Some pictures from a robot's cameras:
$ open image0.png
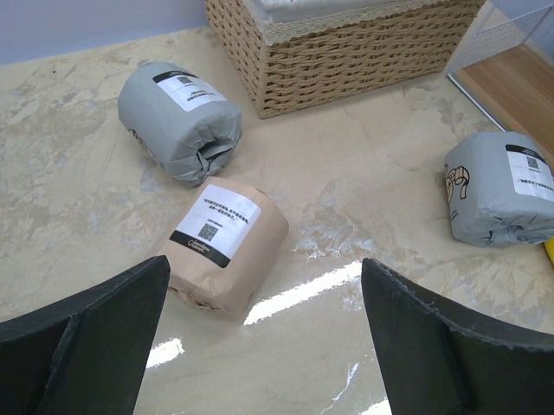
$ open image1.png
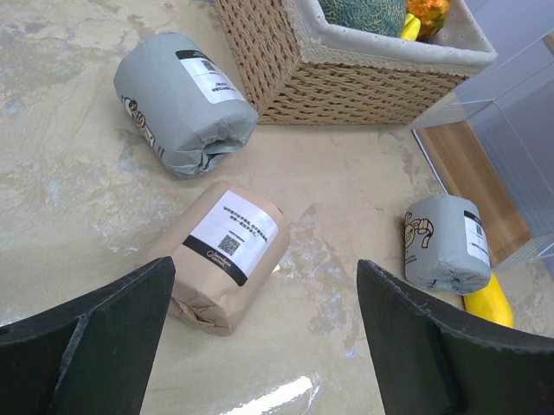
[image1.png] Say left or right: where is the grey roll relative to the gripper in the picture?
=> Left.
